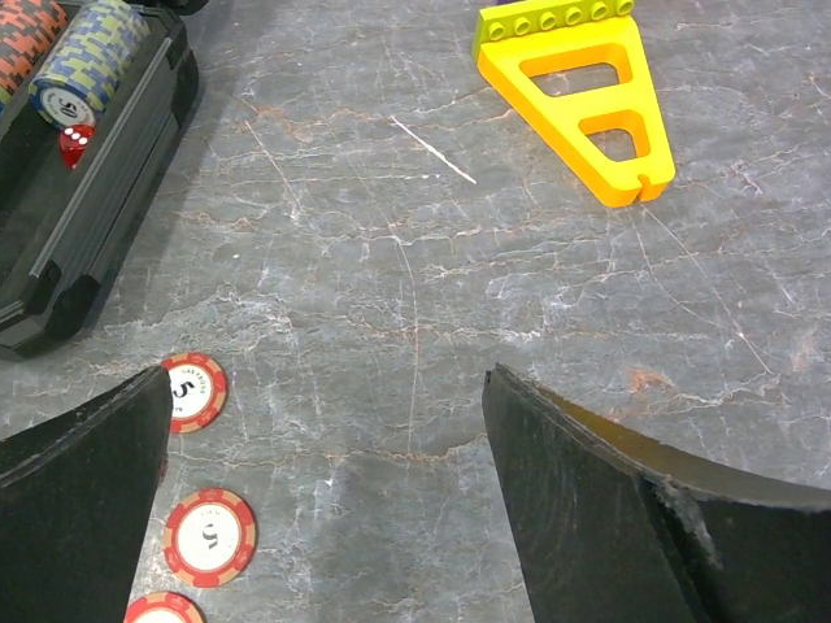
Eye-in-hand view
| the red die offset from gripper (L/R) | 13 centimetres left |
| the red-white poker chip at (210,537) L-R distance from jaws | 5 centimetres left |
| the red die approach depth from the fingertips | 17 centimetres |
| depth at the red-white poker chip at (210,537) | 24 centimetres |
